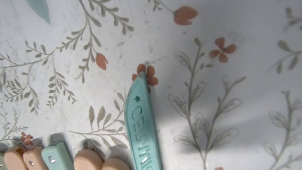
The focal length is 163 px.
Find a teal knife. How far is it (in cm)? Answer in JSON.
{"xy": [144, 141], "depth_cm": 11.2}
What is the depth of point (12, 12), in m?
0.12
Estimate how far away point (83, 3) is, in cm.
10.1
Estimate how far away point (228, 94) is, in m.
0.09
